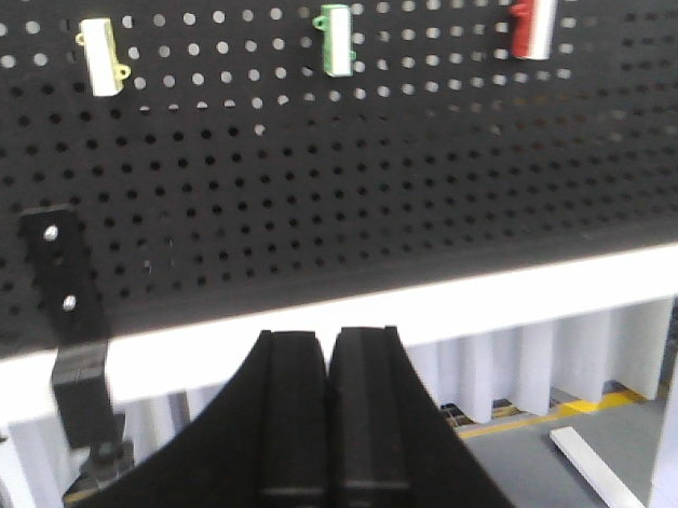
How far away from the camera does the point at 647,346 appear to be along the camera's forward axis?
144.8cm

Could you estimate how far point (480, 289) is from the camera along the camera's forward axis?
403mm

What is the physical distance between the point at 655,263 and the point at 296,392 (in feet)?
1.402

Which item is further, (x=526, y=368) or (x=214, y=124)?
(x=526, y=368)

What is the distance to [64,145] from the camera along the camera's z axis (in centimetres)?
30.6

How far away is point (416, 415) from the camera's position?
8.6 cm

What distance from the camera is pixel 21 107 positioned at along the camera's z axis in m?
0.292

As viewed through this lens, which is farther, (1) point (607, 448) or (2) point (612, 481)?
(1) point (607, 448)

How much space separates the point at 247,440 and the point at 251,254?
0.291 m

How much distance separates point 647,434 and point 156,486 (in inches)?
63.91

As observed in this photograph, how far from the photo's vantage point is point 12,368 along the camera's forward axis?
1.098ft

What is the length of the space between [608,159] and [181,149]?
0.312 m

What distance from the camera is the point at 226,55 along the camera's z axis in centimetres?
30.7

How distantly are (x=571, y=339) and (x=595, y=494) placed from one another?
38.1cm

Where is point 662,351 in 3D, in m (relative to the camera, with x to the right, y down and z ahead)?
(0.842, 0.252, 1.431)

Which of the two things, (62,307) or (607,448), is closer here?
(62,307)

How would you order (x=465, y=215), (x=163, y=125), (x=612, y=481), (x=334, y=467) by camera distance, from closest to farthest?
1. (x=334, y=467)
2. (x=163, y=125)
3. (x=465, y=215)
4. (x=612, y=481)

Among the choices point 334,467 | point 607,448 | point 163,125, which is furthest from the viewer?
point 607,448

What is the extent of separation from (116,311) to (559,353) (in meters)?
1.376

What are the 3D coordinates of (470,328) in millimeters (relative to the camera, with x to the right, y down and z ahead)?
(94, 53, 390)

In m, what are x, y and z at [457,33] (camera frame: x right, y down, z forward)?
(0.076, -0.141, 0.337)

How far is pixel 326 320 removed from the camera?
37.2 cm

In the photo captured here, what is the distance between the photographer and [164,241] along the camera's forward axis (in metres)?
0.345
